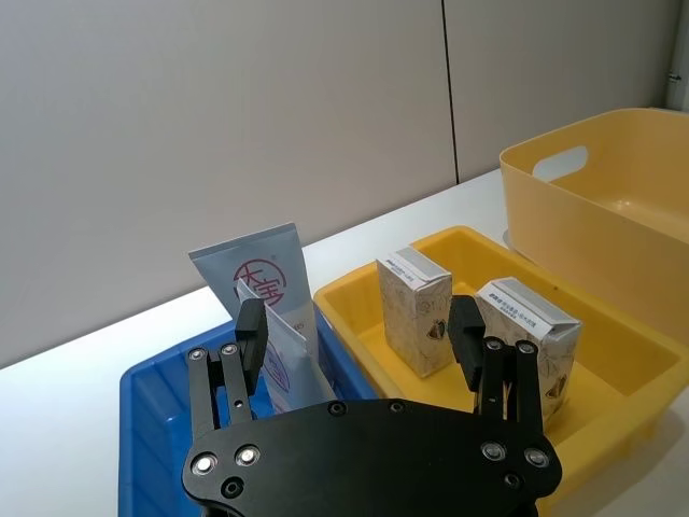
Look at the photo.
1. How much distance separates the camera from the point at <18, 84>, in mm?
about 388 millimeters
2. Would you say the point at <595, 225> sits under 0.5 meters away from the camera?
yes
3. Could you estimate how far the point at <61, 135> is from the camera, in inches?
about 16.5 inches
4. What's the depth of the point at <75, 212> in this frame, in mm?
about 456 millimeters
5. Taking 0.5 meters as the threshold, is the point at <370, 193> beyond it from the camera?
yes
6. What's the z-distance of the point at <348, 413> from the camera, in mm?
about 123 millimeters
